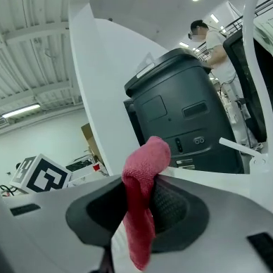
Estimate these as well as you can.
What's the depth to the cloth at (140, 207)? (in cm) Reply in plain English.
The distance between the lens and the cloth at (140, 207) is 10.1 cm.
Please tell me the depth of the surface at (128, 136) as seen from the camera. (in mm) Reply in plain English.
The surface at (128, 136) lies at roughly 727 mm from the camera.
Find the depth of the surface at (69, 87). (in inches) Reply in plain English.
The camera sees the surface at (69, 87) at a depth of 100.8 in.
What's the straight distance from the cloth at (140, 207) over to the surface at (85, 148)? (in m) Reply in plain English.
A string stretched from the cloth at (140, 207) to the surface at (85, 148) would measure 4.334 m.
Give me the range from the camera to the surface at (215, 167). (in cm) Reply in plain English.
The estimated depth of the surface at (215, 167) from the camera is 50.0 cm.
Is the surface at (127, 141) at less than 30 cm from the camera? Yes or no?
no
